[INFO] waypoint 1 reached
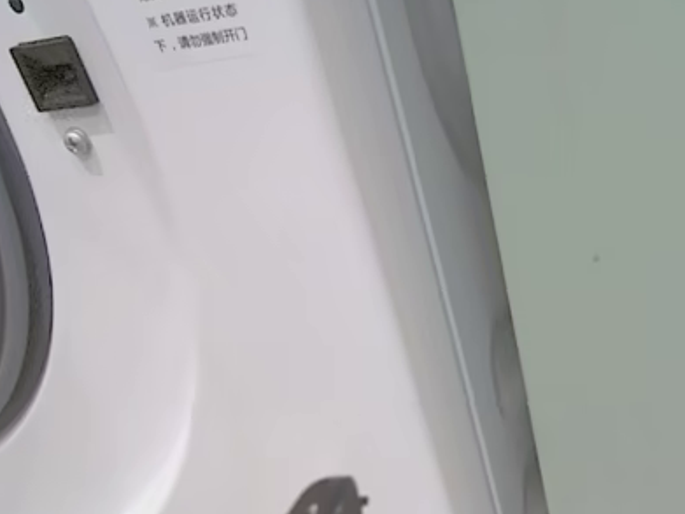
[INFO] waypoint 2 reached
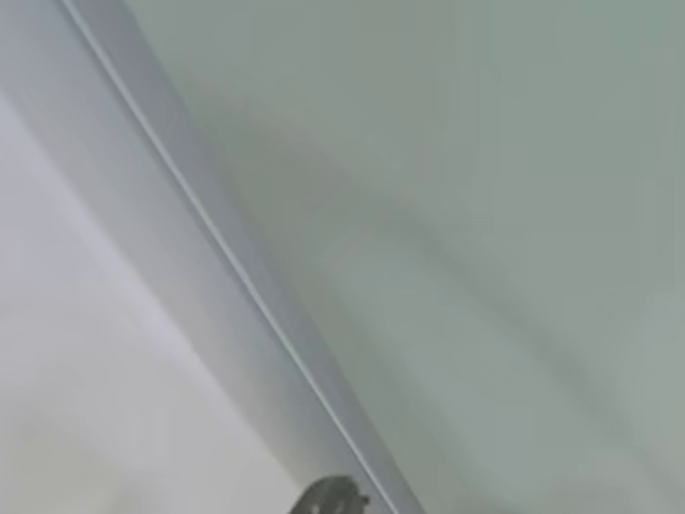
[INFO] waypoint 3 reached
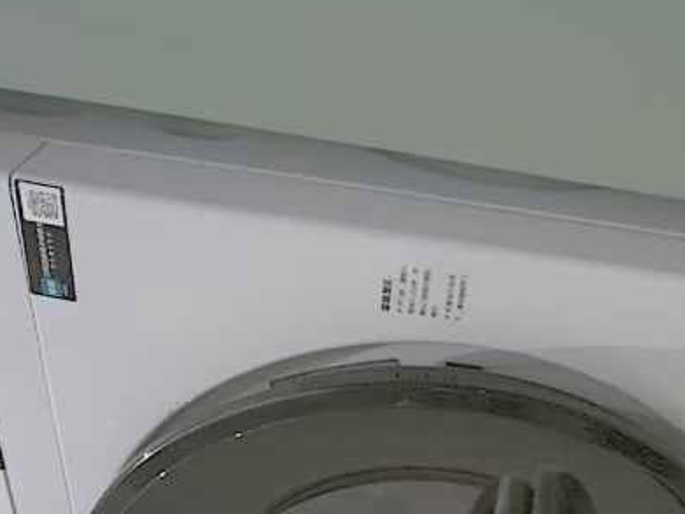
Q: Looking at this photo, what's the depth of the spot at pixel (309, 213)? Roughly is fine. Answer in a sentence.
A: I'd say 0.46 metres.
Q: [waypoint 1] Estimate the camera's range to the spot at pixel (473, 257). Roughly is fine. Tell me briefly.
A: 0.30 metres or so.
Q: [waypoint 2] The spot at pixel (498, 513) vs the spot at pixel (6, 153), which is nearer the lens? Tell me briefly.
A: The spot at pixel (6, 153).
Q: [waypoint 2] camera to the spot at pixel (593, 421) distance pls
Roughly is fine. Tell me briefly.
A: Looks like 0.30 metres.
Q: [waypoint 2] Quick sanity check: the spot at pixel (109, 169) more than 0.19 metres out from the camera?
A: yep
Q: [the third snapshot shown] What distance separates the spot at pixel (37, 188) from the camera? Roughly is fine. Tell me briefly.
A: 0.50 metres from the camera.
